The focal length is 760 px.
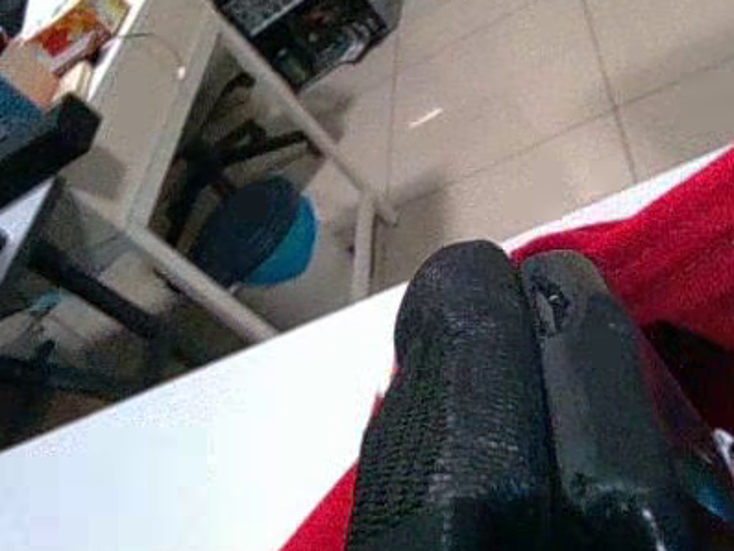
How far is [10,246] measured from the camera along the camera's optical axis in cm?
87.3

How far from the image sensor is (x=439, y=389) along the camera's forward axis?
0.06 metres

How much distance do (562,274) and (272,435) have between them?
0.36 m

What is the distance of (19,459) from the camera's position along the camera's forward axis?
1.912ft

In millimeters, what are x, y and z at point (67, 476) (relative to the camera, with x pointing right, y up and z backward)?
(-196, -132, -529)

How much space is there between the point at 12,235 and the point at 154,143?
0.905 feet

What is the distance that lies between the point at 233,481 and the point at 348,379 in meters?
0.08

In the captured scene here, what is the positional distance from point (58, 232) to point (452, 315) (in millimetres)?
1009

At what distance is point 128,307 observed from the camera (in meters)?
1.00

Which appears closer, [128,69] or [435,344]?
[435,344]

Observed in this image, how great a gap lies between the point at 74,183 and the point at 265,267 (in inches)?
17.87

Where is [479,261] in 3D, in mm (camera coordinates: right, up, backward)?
(13, 2, -84)

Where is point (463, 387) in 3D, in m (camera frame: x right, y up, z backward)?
(0.008, -0.009, -0.063)

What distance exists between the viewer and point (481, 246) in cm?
8.8

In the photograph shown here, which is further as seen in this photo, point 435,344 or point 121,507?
point 121,507

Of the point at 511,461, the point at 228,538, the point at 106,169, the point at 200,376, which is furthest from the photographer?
the point at 106,169

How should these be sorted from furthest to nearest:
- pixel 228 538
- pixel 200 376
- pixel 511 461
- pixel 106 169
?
pixel 106 169 > pixel 200 376 > pixel 228 538 > pixel 511 461

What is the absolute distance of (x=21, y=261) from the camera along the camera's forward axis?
34.00 inches

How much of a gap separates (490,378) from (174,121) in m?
1.16

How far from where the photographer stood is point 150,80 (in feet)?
3.74

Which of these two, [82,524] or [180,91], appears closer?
[82,524]

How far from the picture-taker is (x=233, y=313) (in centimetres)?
111.8

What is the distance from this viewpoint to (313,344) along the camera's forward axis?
445 millimetres
